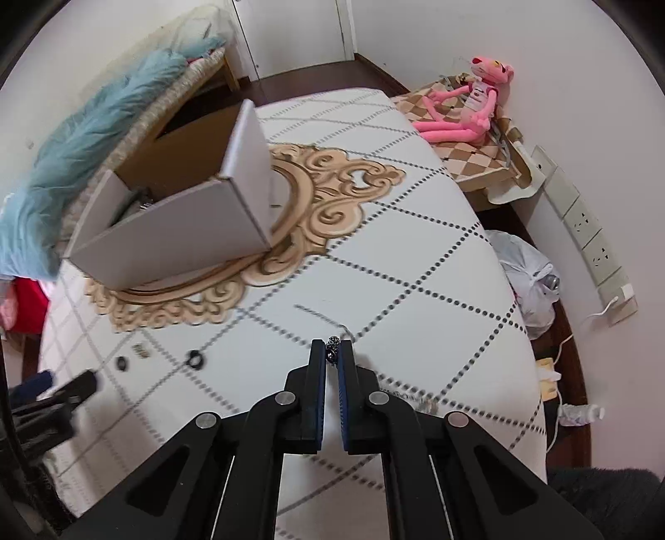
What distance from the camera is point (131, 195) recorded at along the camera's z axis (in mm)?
166

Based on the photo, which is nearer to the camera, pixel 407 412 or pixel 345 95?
pixel 407 412

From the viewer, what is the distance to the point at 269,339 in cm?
15.1

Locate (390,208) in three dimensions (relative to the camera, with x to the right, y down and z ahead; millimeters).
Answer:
(45, -56, 183)

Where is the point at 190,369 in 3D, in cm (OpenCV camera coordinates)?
(-9.4, 5.9, 14.8)

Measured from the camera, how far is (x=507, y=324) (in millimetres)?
130

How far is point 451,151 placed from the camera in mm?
532

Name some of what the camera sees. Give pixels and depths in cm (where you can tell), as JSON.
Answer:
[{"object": "cardboard box", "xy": [174, 223], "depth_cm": 13.6}, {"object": "patterned rug", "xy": [415, 257], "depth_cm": 16.1}, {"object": "small dark ornate ring", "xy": [332, 346]}]

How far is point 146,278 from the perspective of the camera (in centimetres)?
18.1

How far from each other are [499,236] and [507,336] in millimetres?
520

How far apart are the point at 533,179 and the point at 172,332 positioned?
72.8 centimetres

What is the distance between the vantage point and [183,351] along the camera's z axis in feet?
0.51

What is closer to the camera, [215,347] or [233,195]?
[233,195]

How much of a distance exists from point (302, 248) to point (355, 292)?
50 millimetres

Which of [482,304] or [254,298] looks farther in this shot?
[254,298]

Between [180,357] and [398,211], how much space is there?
19.0cm

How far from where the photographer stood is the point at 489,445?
0.05m

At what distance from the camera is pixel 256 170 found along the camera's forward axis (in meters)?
0.17
